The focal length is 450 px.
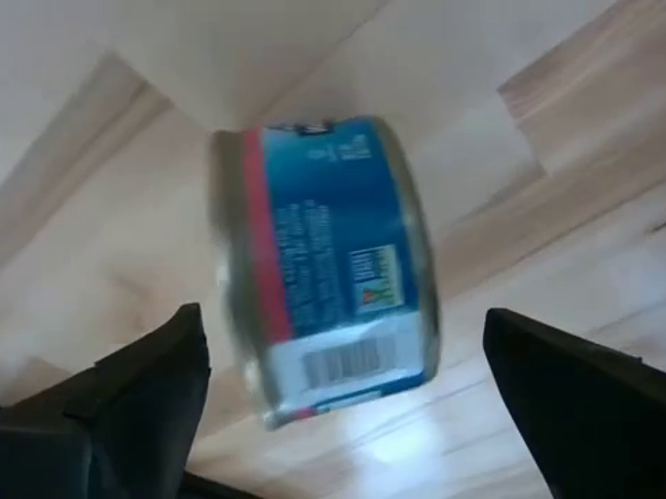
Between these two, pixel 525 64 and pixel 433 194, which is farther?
pixel 433 194

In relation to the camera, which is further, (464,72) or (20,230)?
(20,230)

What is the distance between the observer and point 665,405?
0.208 ft

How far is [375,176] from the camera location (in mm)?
96

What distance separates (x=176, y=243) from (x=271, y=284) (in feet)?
0.29

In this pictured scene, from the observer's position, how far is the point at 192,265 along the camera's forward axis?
0.568 feet

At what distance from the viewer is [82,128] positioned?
13.1cm

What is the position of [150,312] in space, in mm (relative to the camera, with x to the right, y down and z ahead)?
(-79, 27, 190)

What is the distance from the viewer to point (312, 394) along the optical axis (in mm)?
94

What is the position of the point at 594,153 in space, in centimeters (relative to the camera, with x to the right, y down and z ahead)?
(8.9, -3.3, 15.7)

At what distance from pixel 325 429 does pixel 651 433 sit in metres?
0.23

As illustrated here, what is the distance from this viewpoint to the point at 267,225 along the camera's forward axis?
0.295 feet

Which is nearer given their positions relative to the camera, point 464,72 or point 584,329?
point 464,72

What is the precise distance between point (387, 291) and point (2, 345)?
194 millimetres

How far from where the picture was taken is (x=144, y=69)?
4.79 inches

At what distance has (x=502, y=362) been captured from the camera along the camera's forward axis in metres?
0.10

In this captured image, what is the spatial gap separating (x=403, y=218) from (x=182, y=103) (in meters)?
0.08

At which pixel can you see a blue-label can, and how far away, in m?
(329, 270), 0.090 m
